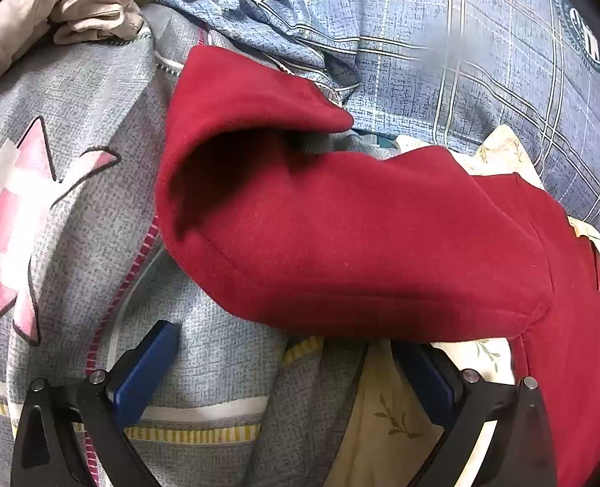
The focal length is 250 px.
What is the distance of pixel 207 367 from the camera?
8.4cm

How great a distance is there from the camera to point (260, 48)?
16.7 centimetres

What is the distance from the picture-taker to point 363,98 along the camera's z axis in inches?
9.36

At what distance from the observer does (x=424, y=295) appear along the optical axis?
7.5 centimetres

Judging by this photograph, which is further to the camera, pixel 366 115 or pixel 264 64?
pixel 366 115

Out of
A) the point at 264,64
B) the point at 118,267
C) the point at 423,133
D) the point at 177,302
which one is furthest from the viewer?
the point at 423,133

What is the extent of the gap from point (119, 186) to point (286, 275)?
7.1 centimetres

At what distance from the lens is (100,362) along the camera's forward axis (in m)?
0.068

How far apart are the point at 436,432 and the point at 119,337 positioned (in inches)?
5.31

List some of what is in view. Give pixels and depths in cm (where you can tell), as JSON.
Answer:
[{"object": "beige garment", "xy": [71, 14]}, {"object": "grey quilt", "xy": [91, 186], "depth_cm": 6.3}]

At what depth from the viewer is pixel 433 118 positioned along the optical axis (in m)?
0.222

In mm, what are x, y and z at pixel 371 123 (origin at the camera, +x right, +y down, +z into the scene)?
(78, -128, 241)

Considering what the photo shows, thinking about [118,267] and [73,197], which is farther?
[118,267]

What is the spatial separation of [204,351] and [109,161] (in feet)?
0.273

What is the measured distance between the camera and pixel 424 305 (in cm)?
7.5

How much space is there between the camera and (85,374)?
60 millimetres

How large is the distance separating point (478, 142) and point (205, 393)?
32.0 cm

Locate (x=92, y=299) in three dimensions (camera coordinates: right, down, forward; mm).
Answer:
(-74, 20, 66)
